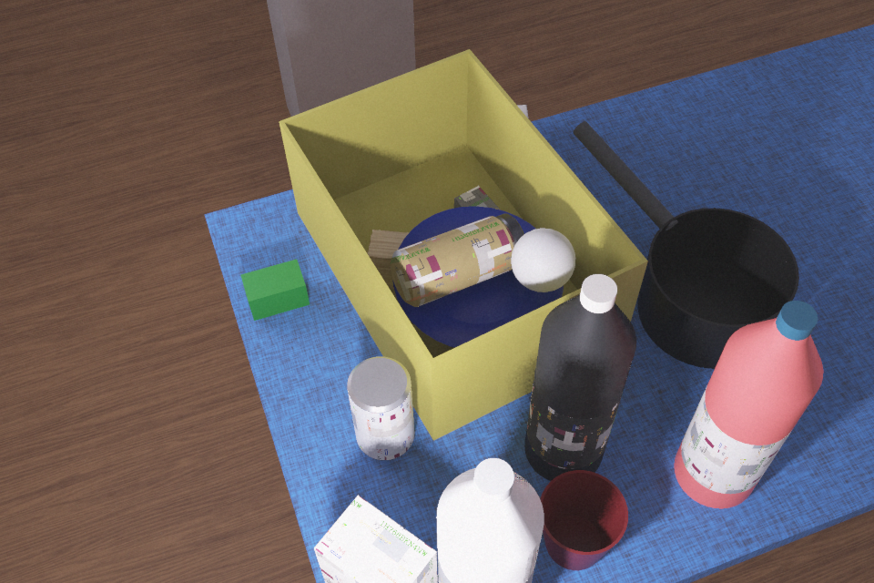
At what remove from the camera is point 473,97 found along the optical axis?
123.5cm

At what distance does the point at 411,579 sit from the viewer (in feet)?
2.681

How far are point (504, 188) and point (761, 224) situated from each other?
1.084 ft

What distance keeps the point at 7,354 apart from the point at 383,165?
1368mm

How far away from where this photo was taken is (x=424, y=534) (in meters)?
1.011

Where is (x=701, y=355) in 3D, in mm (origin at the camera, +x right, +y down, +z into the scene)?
(307, 75, 1103)

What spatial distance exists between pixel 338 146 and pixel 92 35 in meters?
1.983

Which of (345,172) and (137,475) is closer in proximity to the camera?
(345,172)

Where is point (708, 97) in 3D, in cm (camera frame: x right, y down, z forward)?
(39.5, -28.1, 138.2)

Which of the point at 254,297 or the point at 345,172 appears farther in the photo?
the point at 345,172

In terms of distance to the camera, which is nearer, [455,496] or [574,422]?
[455,496]

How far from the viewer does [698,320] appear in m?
1.051

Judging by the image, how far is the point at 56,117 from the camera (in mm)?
2665

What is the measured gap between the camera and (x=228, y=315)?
7.474ft

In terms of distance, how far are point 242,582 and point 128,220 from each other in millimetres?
1020

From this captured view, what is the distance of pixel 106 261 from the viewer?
2.374 metres

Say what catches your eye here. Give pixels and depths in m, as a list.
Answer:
- cup [582, 518]: 1.015 m
- ball [543, 260]: 1.028 m

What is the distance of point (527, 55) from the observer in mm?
2792
